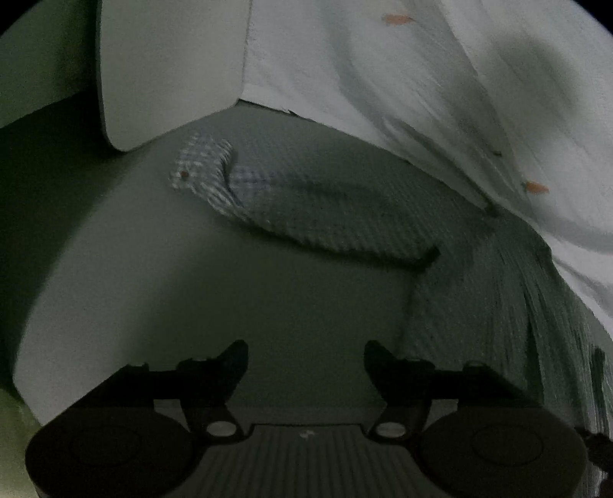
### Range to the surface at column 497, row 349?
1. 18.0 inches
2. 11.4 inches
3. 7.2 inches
2. 11.4 inches

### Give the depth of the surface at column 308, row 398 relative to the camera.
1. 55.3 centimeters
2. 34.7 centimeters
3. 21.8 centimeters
3. 21.8 centimeters

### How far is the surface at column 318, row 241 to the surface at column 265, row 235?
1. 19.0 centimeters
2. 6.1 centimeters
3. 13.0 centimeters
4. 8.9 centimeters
2. 6.1 centimeters

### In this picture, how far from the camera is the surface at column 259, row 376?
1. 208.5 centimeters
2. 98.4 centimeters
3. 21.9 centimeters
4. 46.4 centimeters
3. 21.9 centimeters

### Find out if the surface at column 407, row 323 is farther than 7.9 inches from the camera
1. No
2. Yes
2. Yes

